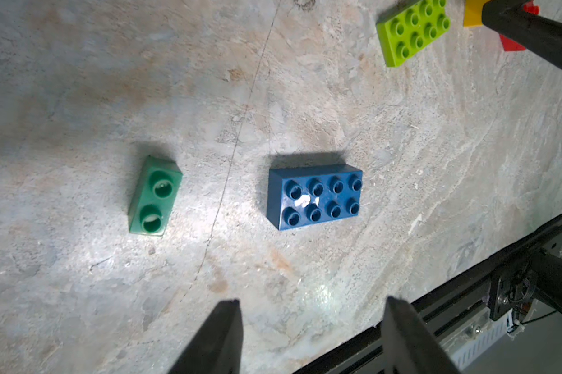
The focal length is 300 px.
Q1. What's the depth of the blue brick at (311, 194) in this frame?
A1. 188 millimeters.

Q2. Planning a pinch grasp on the lime green brick at (420, 23): how wide is it?
A2. 31 millimeters.

